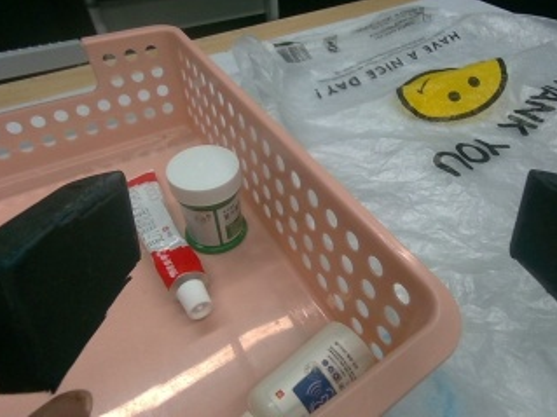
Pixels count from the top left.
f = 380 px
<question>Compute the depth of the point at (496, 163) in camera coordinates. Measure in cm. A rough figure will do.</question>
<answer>29</answer>
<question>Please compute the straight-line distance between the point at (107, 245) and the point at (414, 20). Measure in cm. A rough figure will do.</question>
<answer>52</answer>
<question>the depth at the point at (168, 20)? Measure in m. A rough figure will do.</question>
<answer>1.59</answer>
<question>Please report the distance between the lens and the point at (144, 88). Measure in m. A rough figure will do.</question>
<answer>0.30</answer>
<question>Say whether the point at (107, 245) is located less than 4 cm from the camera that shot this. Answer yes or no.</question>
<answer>No</answer>
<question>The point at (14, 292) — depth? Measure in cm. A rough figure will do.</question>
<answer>5</answer>
